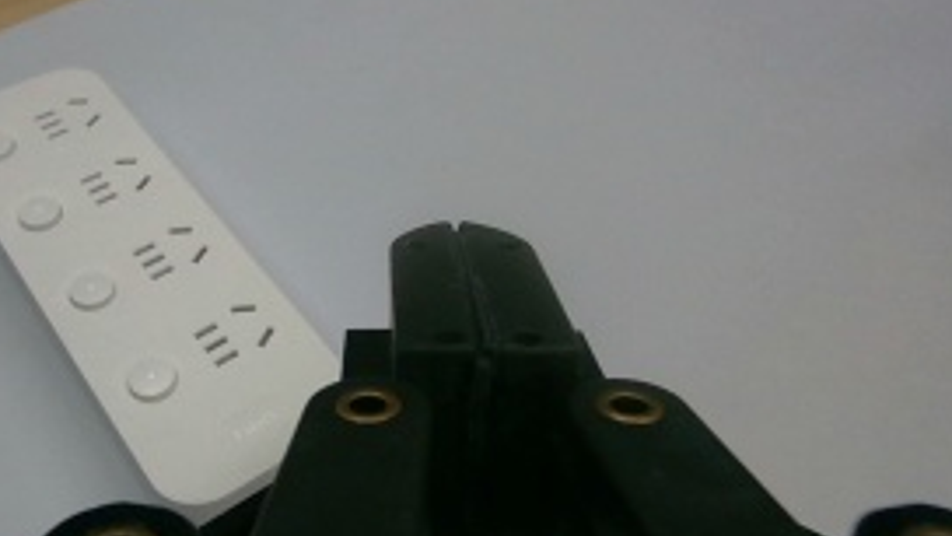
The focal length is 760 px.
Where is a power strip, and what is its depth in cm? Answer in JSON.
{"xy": [201, 355], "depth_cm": 23.7}
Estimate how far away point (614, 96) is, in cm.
37.3
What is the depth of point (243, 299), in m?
0.25
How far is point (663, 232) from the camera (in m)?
0.32
